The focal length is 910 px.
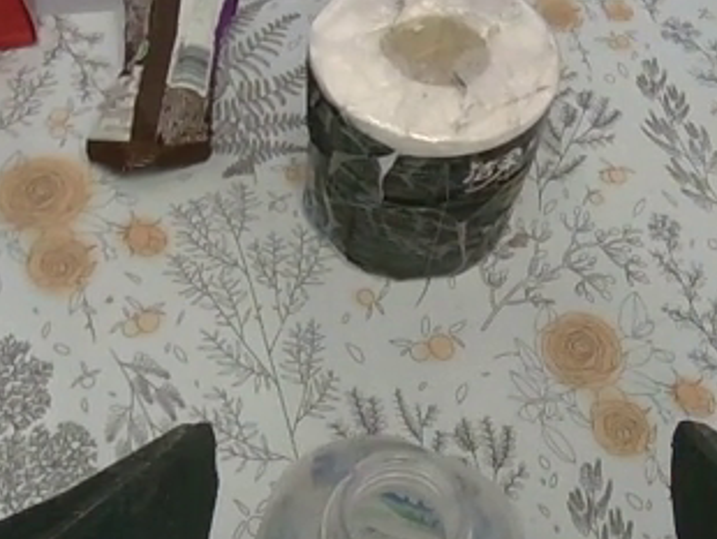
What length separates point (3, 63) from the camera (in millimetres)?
492

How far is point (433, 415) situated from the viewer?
0.393 m

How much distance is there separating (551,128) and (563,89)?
0.030 metres

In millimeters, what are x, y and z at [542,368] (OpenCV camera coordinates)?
(84, 45, 408)

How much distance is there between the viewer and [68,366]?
15.74 inches

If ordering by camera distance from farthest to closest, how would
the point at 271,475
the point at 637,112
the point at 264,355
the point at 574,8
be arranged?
the point at 574,8 → the point at 637,112 → the point at 264,355 → the point at 271,475

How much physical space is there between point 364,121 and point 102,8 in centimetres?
25.6

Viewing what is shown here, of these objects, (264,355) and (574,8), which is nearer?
(264,355)

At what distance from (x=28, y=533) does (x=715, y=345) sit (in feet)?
1.242

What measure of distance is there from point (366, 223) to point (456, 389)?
0.083 metres

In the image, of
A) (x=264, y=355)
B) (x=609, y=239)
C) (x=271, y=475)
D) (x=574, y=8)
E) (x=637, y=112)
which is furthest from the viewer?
(x=574, y=8)

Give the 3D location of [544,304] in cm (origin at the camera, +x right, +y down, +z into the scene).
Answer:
(8.9, 1.7, 42.6)

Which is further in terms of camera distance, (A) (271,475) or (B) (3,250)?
(B) (3,250)

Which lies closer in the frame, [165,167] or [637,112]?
[165,167]

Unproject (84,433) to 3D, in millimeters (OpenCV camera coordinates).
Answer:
(-112, 68, 384)

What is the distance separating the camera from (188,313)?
0.416 metres

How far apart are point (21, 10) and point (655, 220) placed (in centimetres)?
33.5

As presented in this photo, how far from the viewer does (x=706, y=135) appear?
0.489 meters

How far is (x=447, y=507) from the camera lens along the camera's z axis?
179mm

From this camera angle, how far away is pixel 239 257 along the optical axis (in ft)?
1.421

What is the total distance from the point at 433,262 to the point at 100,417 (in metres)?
0.159

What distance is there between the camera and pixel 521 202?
45.8 centimetres

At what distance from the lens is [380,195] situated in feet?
1.240
